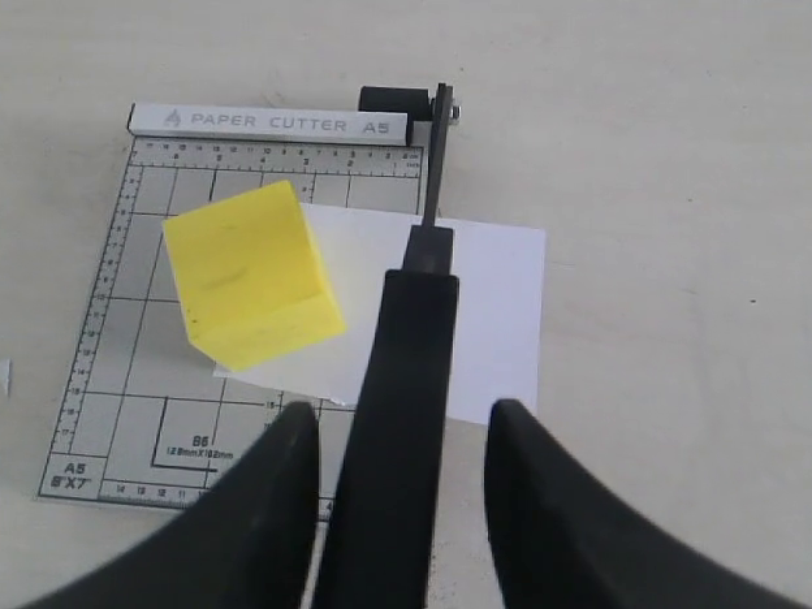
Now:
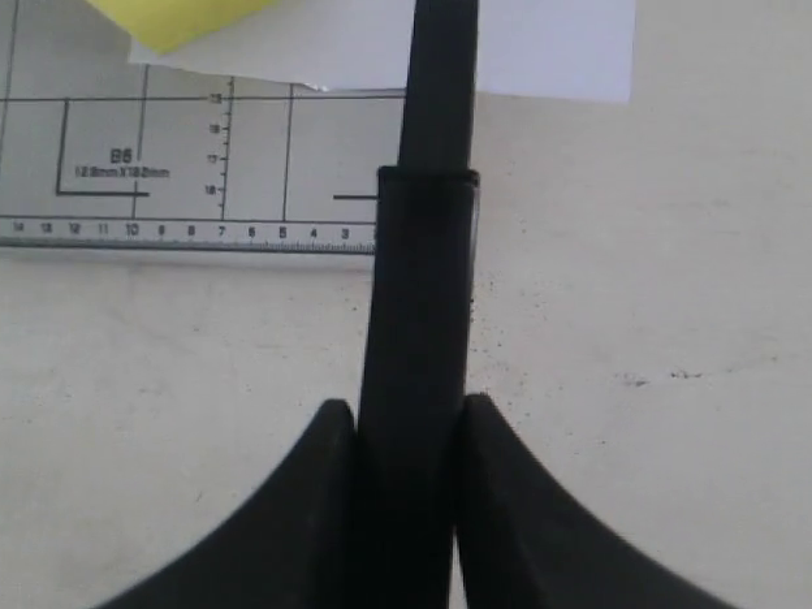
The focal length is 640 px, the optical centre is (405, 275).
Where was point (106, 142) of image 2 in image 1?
[191, 430]
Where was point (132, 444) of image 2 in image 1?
out of view
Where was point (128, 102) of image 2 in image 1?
[209, 403]
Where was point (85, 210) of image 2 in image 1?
[170, 479]
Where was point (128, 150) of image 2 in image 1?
[205, 437]
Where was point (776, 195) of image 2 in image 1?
[636, 486]
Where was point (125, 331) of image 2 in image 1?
hidden
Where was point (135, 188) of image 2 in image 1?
[208, 465]
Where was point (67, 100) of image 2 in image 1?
[166, 398]
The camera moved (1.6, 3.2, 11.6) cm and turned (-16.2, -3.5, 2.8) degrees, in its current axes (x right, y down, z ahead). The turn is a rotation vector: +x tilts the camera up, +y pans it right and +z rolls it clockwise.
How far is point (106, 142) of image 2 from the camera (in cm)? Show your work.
Same point in image 1: (191, 430)
Lens distortion: small
Corrected for the turn = (191, 430) rotated by (16.2, 3.5, -2.8) degrees = (242, 254)
Parallax in x = 242 - 106 = 136 px
Pixels from centre = 242 - 405 = -163 px
Depth = (focal length * move right - pixels from centre * move ahead) / parallax = (640 * 1.6 - (-163) * 11.6) / 136 = (1024 - (-1890.8)) / 136 = 2914.8 / 136 = 21.4 cm
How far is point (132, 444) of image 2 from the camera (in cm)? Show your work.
Same point in image 1: out of view, so can't triangulate
Depth by eye ≈ 24.5 cm
